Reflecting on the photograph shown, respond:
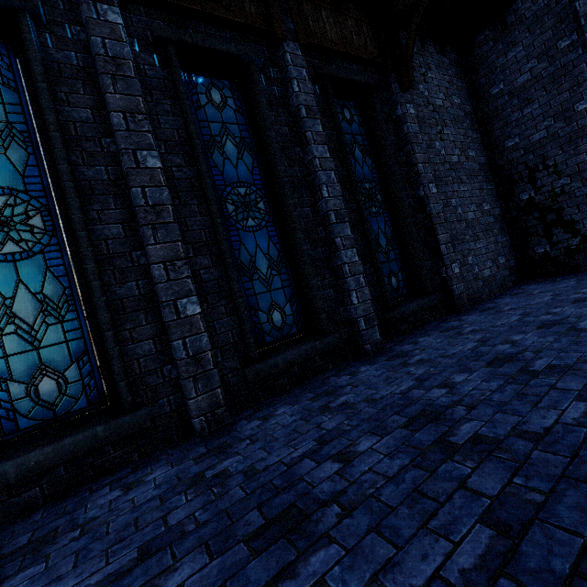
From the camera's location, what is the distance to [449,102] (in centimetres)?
802

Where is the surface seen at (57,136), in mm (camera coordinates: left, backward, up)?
(2739, -3404, 1824)

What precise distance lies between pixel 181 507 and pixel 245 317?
7.71ft

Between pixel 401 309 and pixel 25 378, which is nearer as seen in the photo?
pixel 25 378

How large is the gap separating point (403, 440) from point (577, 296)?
527 centimetres

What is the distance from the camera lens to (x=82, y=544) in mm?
2178

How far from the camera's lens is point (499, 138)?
8.41m

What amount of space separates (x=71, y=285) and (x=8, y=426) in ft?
5.27

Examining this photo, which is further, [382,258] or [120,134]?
[382,258]

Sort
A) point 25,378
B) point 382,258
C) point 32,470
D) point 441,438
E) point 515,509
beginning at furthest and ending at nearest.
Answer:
point 382,258 → point 25,378 → point 32,470 → point 441,438 → point 515,509

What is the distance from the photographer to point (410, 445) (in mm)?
2281

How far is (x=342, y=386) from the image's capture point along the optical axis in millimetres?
3998

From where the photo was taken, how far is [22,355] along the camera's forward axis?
3.24 metres

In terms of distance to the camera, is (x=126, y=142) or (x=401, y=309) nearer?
(x=126, y=142)

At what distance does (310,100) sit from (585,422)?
18.8ft

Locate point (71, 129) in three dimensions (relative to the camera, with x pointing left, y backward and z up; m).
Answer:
(2.72, -3.59, 2.00)

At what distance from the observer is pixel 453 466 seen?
6.33 feet

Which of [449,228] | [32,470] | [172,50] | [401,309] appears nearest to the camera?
[32,470]

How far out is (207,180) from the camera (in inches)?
167

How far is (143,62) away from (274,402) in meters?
5.14

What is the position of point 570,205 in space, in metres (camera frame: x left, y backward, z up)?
(-7.09, -7.50, 2.24)

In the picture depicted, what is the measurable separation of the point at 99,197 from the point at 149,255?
96 cm

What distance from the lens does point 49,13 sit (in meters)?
3.66
